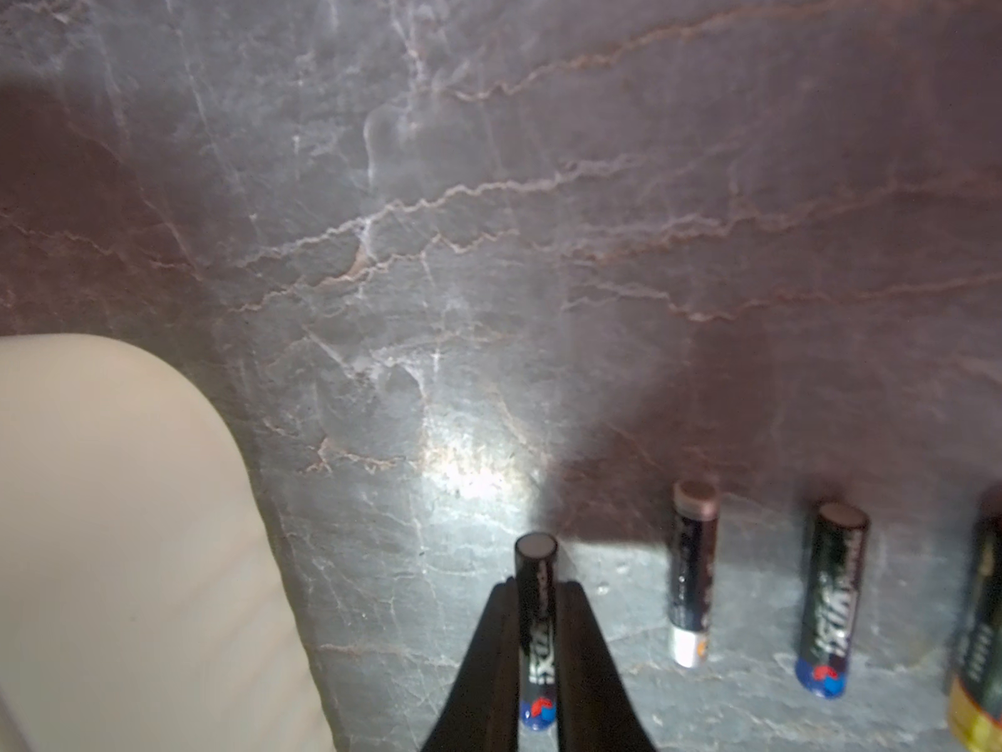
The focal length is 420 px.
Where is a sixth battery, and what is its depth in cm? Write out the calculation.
Position in the image: (697, 497)
Endpoints: (689, 667), (697, 481)
Apparent span = √((697 − 689)² + (667 − 481)²) = 186 px
Actual span ≈ 4.4 cm
Distance from the camera = focal length × actual span / apparent span = 420 × 4.4 / 186 = 9.9 cm
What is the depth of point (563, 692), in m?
0.07
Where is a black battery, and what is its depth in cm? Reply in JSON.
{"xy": [535, 546], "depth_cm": 9.2}
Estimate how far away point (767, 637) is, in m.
0.10
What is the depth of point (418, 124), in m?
0.09
